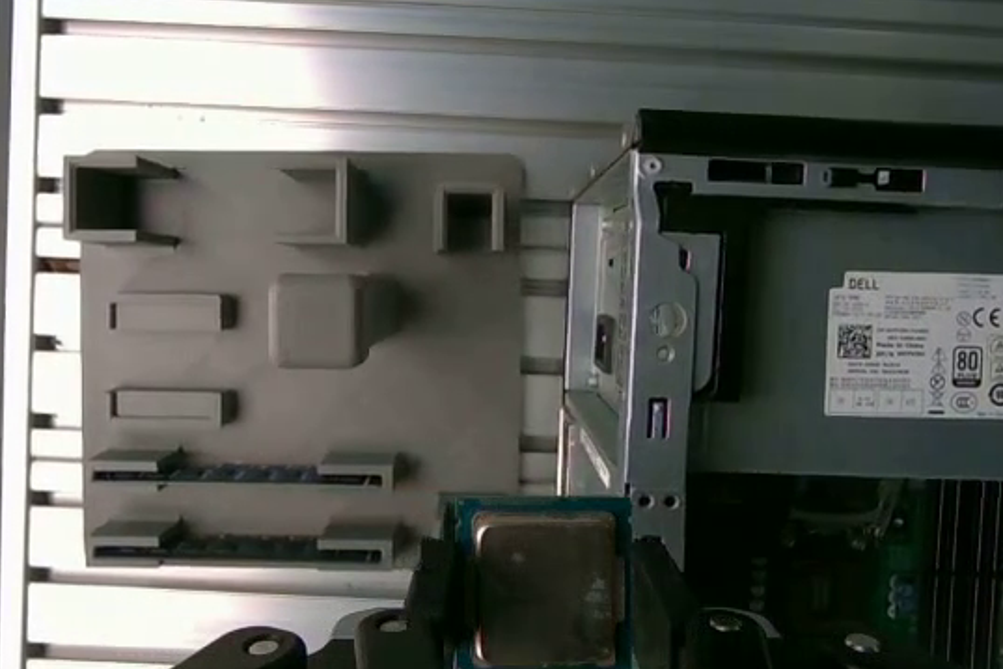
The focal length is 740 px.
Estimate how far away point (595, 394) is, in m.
0.345
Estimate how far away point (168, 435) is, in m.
0.364
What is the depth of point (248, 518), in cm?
36.8
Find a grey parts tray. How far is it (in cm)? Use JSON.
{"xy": [302, 327], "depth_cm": 22.5}
